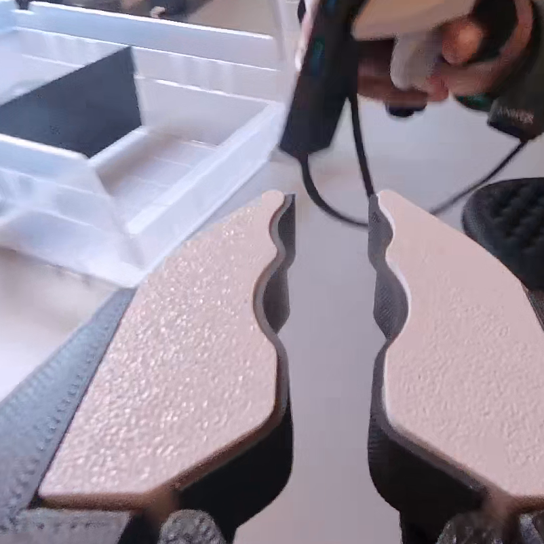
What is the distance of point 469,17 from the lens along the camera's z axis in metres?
0.226

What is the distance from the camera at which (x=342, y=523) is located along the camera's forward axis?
23.8 centimetres

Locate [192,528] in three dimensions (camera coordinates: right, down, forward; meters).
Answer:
(-0.008, 0.027, 0.063)

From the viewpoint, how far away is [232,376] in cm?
8.0

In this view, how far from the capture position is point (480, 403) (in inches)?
2.87

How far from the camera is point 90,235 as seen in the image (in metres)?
0.334

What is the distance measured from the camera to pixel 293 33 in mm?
665

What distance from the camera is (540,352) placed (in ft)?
0.260

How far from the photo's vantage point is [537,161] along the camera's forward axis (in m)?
0.458

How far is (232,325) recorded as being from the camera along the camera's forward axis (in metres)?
0.089

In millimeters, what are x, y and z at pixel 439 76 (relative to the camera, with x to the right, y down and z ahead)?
(85, -98, 258)
